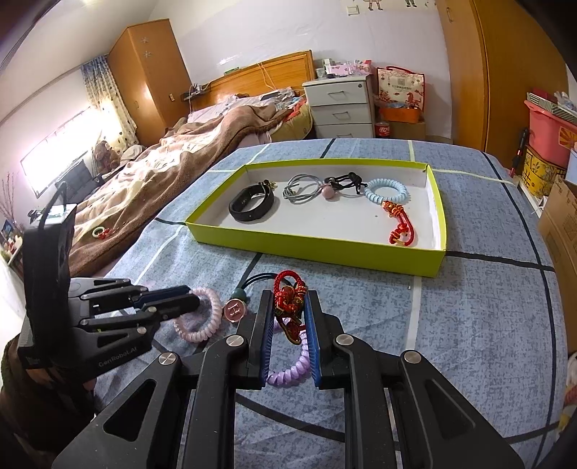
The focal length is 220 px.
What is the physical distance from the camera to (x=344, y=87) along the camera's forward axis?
103.2 centimetres

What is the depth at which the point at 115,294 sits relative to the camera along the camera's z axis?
15.2 centimetres

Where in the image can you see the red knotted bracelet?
(290, 303)

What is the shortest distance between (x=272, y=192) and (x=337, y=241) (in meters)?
0.149

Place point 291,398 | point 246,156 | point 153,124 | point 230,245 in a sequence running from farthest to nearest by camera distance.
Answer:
point 153,124
point 246,156
point 230,245
point 291,398

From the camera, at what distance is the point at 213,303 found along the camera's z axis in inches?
7.02

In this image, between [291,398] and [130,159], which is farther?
[130,159]

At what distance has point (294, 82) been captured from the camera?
1434mm

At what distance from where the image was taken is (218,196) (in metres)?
0.302

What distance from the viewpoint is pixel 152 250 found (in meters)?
0.287

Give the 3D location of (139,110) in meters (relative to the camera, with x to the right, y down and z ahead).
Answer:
(-1.691, -1.500, 1.780)

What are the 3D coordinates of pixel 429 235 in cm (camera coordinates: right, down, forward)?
(14.1, -0.7, 18.7)

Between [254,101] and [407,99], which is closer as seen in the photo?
[407,99]

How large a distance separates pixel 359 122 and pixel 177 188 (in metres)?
1.122

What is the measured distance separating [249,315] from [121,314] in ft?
0.752

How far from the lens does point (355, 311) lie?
0.158m

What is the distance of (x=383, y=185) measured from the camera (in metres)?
0.260

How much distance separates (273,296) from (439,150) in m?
0.379
